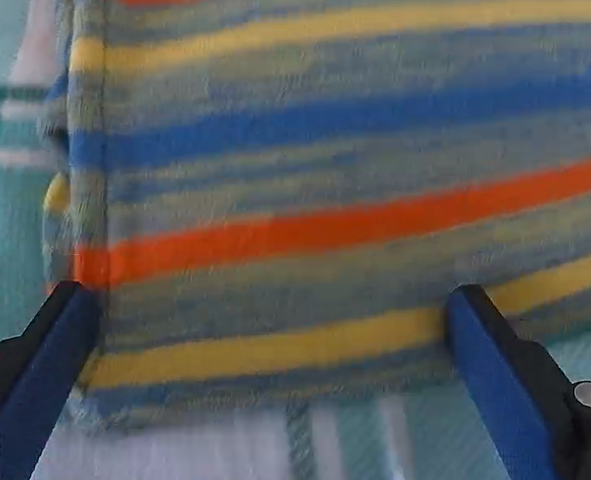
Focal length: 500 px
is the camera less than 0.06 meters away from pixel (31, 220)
no
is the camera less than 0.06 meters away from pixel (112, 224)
no
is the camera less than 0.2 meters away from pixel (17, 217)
yes
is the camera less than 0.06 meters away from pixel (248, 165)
no
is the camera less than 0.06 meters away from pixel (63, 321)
no
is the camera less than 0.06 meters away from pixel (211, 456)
no
